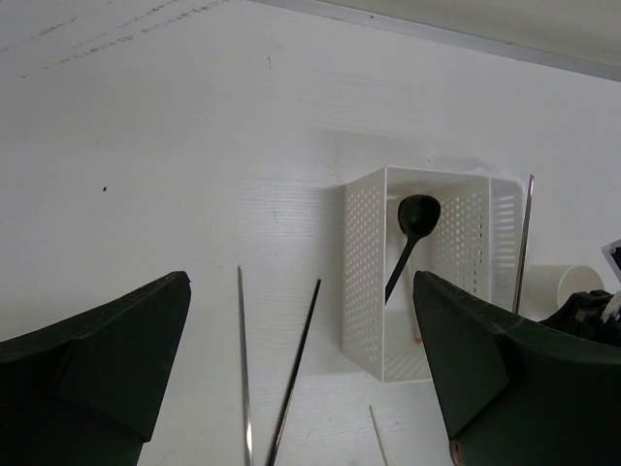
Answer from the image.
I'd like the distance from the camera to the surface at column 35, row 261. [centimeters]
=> Approx. 35.1 centimeters
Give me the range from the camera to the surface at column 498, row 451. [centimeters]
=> Approx. 8.4 centimeters
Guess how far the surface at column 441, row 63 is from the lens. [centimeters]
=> Approx. 49.3 centimeters
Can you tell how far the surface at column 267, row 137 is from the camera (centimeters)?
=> Approx. 42.0 centimeters
